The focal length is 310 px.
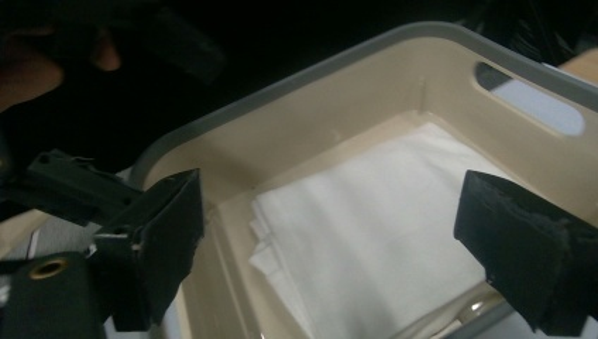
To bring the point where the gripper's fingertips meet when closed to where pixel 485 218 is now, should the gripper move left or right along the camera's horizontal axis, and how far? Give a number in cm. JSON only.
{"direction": "right", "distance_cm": 4.1}

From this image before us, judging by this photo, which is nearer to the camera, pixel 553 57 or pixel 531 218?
pixel 531 218

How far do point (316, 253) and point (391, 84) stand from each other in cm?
16.9

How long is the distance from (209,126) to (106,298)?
0.178 m

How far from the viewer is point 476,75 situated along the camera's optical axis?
0.785 ft

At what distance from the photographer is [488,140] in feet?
0.812

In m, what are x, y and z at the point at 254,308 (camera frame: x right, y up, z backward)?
(-0.031, -0.099, -0.217)

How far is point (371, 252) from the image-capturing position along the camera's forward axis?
0.194 meters

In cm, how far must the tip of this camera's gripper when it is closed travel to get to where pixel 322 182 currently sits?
12.4

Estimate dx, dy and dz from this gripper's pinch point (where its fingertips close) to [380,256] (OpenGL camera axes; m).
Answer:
(0.042, -0.048, -0.078)

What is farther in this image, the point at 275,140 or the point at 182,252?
the point at 275,140

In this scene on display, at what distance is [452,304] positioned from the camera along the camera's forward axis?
0.160 metres

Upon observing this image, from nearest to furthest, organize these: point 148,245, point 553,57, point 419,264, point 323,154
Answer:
point 148,245, point 419,264, point 323,154, point 553,57

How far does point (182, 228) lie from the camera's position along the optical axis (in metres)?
0.076

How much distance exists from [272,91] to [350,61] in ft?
0.224

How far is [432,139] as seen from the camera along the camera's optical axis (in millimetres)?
246

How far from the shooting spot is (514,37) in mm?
1099

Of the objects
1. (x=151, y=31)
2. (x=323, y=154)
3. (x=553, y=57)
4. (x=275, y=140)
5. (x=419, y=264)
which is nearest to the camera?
(x=151, y=31)

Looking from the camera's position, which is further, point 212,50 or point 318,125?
point 318,125

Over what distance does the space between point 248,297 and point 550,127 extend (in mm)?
238

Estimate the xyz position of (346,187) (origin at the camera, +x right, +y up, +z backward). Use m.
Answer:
(0.036, -0.013, -0.229)

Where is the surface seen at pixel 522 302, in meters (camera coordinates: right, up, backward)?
(0.052, -0.031, -0.071)

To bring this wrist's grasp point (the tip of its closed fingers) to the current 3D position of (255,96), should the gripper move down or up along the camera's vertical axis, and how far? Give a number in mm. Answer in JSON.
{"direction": "up", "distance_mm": 61}

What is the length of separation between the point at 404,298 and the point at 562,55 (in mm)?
1246

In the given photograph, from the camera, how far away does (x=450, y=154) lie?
23.0 cm

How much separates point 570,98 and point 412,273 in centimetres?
14.1

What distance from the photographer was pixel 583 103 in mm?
177
